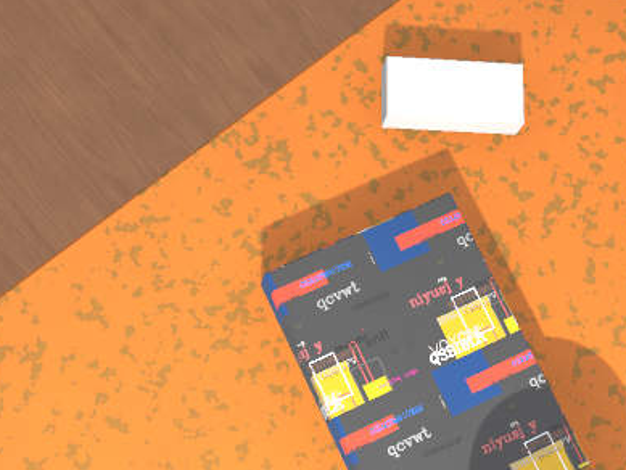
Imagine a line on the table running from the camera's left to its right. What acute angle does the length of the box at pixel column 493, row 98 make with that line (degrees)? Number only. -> 1
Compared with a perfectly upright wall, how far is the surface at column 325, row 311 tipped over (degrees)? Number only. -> 90
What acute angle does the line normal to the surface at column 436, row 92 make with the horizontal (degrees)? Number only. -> 90
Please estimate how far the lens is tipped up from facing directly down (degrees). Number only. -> 16
